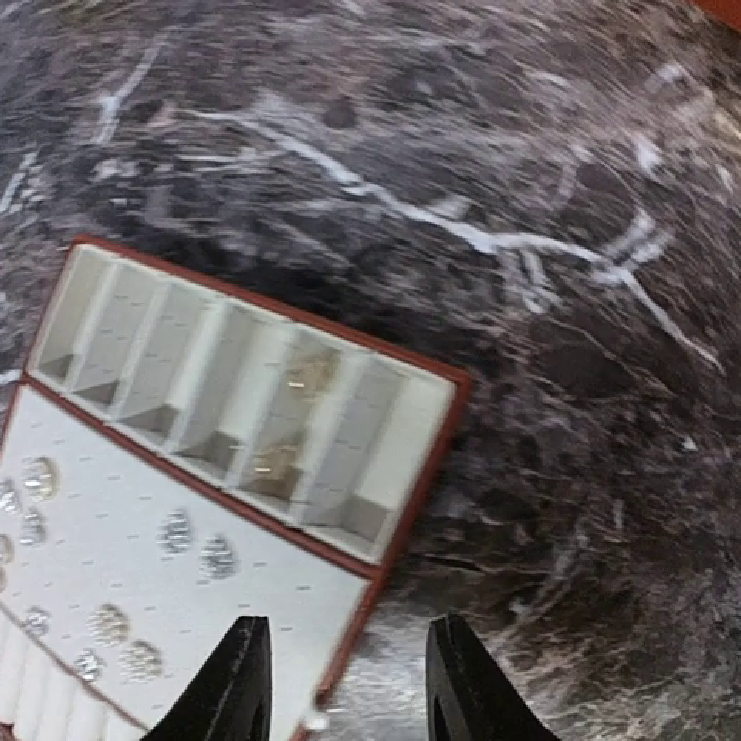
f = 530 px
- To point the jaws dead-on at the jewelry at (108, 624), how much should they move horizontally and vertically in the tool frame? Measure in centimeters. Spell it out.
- eight centimetres to the left, five centimetres down
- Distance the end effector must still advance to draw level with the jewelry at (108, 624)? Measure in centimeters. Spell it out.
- four centimetres
